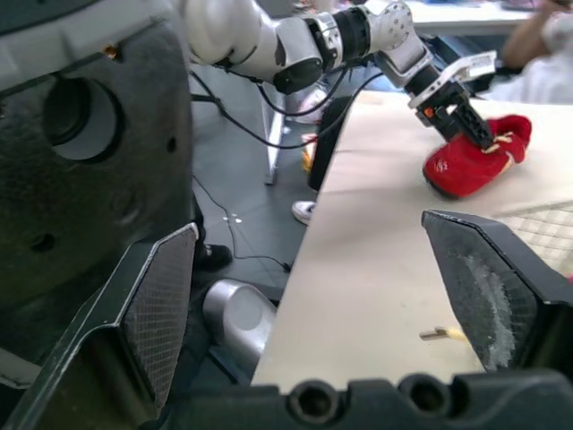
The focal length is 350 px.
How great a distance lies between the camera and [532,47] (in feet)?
3.293

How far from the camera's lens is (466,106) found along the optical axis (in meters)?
0.433

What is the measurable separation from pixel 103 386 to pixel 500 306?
0.252 feet

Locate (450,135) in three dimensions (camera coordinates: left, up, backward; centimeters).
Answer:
(-21.1, 10.3, -45.1)

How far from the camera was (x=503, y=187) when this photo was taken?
0.446 m

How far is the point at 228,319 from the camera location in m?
0.480

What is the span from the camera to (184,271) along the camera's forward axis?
0.304 ft

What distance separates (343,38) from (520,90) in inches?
31.92

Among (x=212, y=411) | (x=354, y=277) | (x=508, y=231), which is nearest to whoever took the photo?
(x=212, y=411)

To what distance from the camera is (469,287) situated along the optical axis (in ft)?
0.264

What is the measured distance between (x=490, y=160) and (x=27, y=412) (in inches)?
19.02

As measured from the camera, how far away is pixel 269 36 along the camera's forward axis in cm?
34.4

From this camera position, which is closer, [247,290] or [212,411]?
[212,411]

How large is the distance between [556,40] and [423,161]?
787mm

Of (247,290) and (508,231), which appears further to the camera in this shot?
(247,290)

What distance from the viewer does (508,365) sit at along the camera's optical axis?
0.067m

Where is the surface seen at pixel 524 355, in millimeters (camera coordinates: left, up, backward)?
(-44, -26, -64)

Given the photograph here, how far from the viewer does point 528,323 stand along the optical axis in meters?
0.062

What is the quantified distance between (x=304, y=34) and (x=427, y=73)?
0.174 meters

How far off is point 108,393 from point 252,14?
0.328 m

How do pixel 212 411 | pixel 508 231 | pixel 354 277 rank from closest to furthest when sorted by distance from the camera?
pixel 212 411, pixel 508 231, pixel 354 277

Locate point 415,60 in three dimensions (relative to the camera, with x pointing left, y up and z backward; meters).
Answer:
(-0.159, 0.193, -0.433)

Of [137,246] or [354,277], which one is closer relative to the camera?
[137,246]
